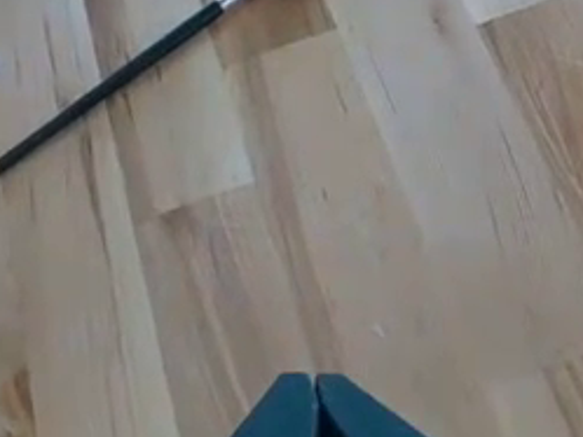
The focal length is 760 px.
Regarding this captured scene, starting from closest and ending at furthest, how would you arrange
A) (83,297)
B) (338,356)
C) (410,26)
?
(338,356) < (83,297) < (410,26)

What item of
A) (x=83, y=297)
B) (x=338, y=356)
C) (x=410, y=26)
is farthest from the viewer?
(x=410, y=26)

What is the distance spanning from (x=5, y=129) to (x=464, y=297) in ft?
0.57

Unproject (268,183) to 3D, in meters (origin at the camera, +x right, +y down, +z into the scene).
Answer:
(-0.008, -0.011, 0.251)

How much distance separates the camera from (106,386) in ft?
0.74

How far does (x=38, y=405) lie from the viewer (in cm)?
22.8

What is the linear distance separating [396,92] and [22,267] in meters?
0.14

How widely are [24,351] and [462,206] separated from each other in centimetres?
14.5

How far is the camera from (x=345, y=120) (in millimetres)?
257

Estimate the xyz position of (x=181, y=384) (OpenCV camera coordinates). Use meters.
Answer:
(-0.033, 0.050, 0.224)

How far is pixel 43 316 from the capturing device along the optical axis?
241 mm

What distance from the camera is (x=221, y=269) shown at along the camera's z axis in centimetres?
23.9

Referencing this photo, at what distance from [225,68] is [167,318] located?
9.5cm

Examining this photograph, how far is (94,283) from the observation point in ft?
0.80

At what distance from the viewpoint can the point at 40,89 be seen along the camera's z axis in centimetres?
28.4

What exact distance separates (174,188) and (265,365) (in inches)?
2.79

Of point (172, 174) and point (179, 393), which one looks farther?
point (172, 174)

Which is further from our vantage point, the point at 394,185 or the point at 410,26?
the point at 410,26

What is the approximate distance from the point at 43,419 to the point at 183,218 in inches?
3.06

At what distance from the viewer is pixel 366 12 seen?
276 mm

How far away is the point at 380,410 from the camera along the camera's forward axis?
0.09m

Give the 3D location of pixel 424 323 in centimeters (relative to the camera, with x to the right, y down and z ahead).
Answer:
(3.8, 3.1, 22.1)
